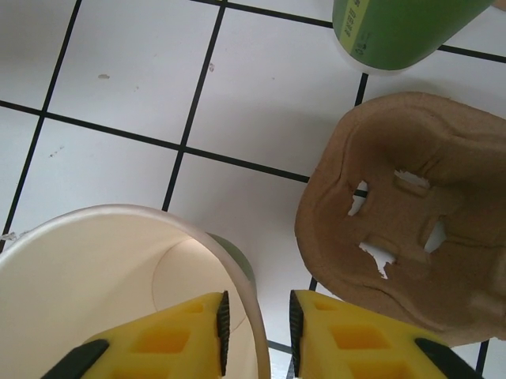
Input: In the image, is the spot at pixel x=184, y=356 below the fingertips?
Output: yes
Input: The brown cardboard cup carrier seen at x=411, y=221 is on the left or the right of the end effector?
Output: right
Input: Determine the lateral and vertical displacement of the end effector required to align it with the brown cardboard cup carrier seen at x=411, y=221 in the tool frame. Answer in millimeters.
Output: 89 right, then 22 down
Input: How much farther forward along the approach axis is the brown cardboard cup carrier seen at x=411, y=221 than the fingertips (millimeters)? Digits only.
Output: 85
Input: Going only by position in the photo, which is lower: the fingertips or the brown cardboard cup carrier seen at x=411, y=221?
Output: the fingertips
